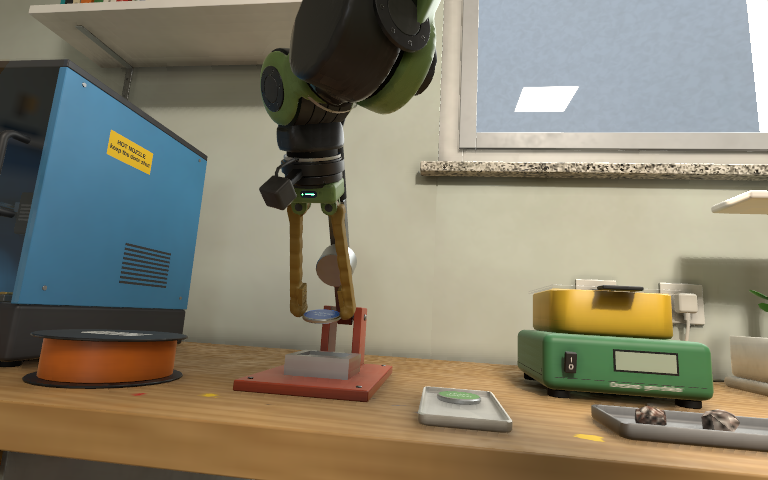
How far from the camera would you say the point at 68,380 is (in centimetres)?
43.7

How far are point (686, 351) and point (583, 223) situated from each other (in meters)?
0.472

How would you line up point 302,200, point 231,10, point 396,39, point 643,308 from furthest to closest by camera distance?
point 231,10 > point 643,308 > point 302,200 > point 396,39

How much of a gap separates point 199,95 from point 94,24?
0.864 ft

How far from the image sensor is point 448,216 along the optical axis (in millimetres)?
993

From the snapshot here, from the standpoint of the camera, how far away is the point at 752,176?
900mm

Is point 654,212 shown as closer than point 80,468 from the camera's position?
No

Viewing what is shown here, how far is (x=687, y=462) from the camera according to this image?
0.303 meters

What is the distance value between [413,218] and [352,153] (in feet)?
0.742

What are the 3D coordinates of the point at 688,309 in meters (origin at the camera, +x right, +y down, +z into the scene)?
(0.620, 0.141, 0.863)

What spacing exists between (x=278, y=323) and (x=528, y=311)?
0.572m

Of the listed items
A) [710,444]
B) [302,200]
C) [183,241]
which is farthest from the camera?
[183,241]

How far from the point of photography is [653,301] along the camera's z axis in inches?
22.14

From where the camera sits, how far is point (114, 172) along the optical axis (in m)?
0.669

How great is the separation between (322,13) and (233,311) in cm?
83.1

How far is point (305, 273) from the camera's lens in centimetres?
101.2

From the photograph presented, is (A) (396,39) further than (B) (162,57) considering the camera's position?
No

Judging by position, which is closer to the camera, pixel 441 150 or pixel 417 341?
pixel 417 341

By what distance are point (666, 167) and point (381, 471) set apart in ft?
3.017

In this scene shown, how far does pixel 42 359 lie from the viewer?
0.453 metres

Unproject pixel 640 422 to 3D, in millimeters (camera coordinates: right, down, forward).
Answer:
(231, 164, 381)

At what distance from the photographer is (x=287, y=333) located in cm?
99.2

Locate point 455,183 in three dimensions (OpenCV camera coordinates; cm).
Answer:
(17.0, -13.4, 100.6)
